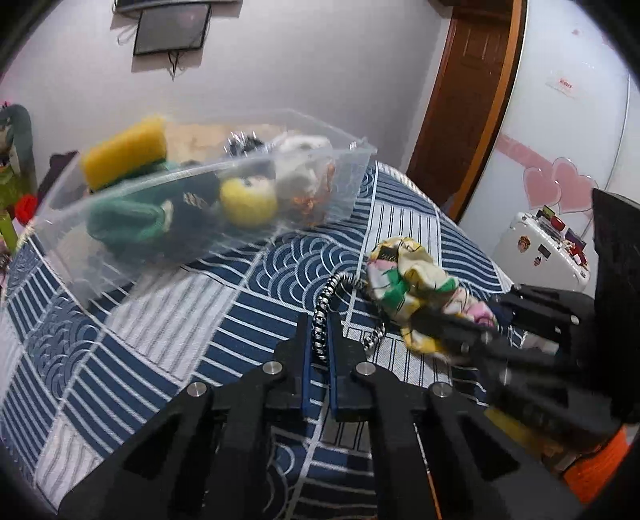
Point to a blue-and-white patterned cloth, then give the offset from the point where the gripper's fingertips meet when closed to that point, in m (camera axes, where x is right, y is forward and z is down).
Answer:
[160, 304], offset (-0.104, 0.004, -0.005)

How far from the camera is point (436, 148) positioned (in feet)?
6.131

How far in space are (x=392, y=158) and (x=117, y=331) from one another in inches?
95.94

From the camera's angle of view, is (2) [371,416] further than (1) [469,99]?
No

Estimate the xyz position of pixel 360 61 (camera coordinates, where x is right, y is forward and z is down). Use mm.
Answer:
(292, 1343, -1425)

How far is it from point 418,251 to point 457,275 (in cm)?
9.4

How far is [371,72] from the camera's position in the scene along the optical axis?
143.8 cm

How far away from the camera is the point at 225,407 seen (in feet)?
0.200

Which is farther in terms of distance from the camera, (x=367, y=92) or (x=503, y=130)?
(x=367, y=92)

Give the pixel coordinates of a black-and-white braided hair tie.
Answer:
(320, 320)

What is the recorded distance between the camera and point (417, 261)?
0.134 m

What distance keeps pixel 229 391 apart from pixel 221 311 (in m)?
0.081

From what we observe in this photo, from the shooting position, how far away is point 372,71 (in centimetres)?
143.2

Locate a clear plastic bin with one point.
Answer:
(192, 208)

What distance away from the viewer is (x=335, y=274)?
16.1 cm

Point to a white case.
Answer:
(540, 252)

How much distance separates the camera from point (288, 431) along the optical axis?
9.7 centimetres

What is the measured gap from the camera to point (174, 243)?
0.144m

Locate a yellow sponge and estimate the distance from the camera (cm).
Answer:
(124, 152), 11.2 cm

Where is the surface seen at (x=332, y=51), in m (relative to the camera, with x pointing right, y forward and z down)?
(0.082, 1.209, -1.384)

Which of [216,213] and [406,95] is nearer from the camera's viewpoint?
[216,213]

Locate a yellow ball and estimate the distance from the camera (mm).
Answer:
(248,200), 157 mm

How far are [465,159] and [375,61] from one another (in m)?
1.055
